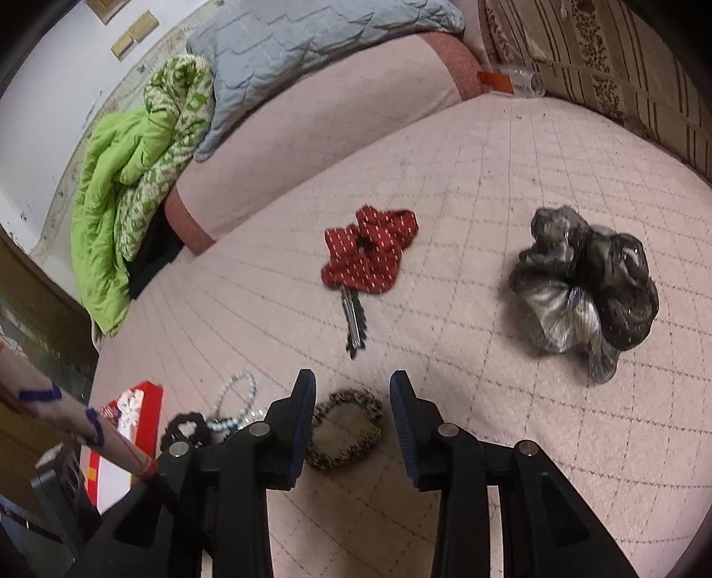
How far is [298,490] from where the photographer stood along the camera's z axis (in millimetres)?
157

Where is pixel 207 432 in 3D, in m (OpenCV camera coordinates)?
(-0.110, 0.096, 0.172)

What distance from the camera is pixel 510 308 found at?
163 millimetres

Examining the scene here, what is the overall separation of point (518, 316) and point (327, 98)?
502mm

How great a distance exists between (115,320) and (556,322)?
2.993 ft

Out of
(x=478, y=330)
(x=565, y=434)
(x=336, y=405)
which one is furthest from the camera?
(x=336, y=405)

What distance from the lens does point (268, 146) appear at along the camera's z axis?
45.2cm

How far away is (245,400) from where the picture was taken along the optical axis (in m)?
0.231

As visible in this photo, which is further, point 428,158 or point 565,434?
point 428,158

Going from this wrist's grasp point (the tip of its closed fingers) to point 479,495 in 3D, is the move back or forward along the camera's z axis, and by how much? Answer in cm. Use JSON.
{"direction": "back", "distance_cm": 8.2}

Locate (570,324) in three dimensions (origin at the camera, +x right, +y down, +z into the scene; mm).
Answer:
(116, 9, 110)

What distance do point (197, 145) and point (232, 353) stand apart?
487 millimetres

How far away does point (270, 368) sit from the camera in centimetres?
23.9

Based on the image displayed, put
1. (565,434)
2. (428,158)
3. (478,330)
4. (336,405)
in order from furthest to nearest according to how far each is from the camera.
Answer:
(428,158) > (336,405) > (478,330) > (565,434)

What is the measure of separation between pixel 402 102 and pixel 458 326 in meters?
0.475

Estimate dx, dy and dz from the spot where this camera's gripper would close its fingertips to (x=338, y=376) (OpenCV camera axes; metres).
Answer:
(-0.011, 0.016, 0.073)

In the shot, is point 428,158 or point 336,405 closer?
point 336,405

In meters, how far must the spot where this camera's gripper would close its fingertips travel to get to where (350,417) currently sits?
0.061

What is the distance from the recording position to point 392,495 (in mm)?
131

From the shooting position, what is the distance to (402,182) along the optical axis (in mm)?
307

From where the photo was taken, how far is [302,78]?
1.309 feet

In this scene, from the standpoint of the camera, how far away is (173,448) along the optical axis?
2.34 inches

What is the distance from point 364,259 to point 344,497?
0.179 m

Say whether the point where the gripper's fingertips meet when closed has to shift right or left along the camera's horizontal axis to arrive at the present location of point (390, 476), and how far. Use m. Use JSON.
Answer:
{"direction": "right", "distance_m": 0.023}

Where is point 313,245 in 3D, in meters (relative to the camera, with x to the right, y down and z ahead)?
(-0.044, -0.074, 0.319)

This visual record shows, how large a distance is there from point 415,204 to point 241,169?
392 millimetres

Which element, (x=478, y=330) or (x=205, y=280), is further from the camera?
(x=205, y=280)
